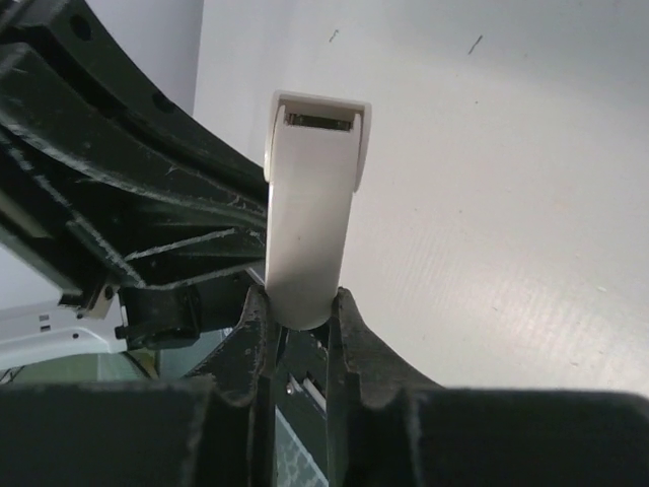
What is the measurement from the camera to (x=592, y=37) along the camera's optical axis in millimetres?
213

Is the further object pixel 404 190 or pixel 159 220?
pixel 404 190

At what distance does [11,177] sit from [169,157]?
1.83 inches

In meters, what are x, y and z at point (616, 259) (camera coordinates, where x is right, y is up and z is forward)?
(0.140, -0.008, 0.212)

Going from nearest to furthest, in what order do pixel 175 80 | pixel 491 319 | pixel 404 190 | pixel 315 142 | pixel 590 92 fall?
pixel 315 142 → pixel 590 92 → pixel 491 319 → pixel 404 190 → pixel 175 80

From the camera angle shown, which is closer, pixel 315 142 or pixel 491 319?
pixel 315 142

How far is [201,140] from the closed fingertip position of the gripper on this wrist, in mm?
66

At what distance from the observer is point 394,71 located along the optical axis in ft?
1.037

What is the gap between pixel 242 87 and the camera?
1.664 feet

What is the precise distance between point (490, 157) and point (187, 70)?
0.547 m

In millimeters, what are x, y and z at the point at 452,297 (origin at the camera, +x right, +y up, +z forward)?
(85, -36, 291)

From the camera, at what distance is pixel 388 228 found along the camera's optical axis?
0.335 metres

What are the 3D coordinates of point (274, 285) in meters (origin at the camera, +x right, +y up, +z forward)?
(-0.015, -0.012, 0.127)

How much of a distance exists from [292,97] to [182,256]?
0.305 ft

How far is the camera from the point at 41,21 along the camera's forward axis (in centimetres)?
11.8

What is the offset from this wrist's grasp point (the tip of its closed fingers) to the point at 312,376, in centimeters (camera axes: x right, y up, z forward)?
(-0.6, -11.4, 27.9)

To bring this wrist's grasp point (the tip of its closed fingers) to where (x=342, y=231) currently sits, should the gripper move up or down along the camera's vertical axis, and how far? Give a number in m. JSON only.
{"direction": "up", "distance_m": 0.020}

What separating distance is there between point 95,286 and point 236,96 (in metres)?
0.405

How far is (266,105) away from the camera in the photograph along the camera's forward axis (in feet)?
1.533

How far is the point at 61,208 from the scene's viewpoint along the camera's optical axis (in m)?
0.139

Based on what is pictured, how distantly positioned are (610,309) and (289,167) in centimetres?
19.0

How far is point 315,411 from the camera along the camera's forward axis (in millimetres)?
425

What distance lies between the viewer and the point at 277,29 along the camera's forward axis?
0.439m

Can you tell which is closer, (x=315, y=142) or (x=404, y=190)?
(x=315, y=142)

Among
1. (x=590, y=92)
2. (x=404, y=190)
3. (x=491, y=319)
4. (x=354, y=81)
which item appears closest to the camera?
(x=590, y=92)

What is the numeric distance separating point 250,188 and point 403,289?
0.643 ft

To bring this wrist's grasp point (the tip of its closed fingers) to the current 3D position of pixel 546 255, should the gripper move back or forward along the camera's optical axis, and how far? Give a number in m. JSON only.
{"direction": "forward", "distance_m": 0.090}
